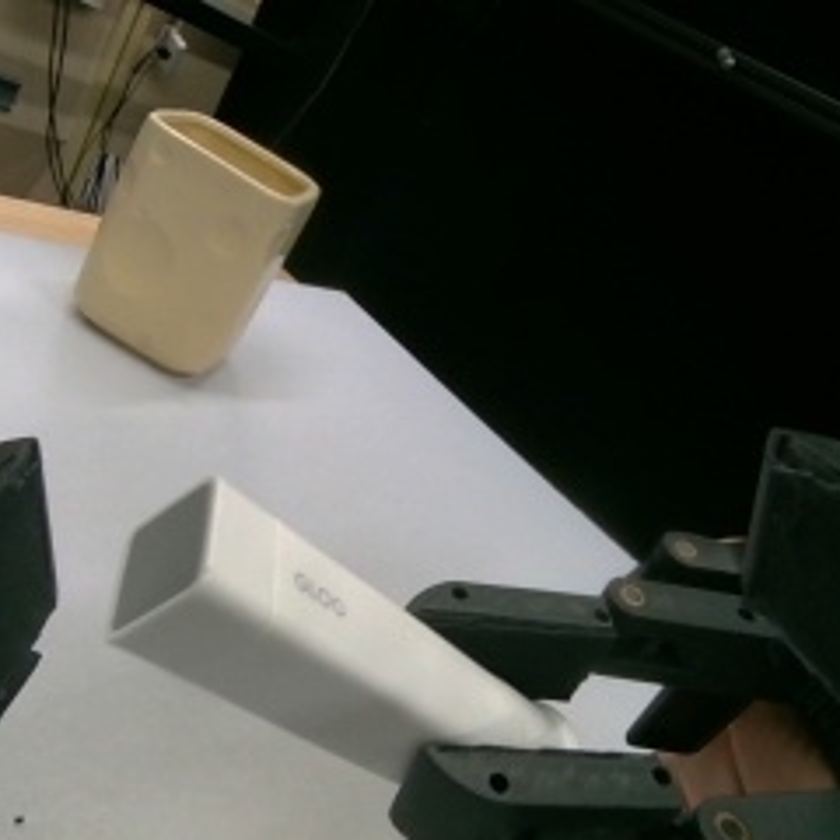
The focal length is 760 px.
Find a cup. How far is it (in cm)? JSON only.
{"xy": [211, 201], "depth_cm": 34.7}
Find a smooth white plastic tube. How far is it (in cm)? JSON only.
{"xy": [243, 610], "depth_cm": 9.3}
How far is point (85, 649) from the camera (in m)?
0.23
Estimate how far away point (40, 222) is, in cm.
50.4
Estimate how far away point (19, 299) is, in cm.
37.7
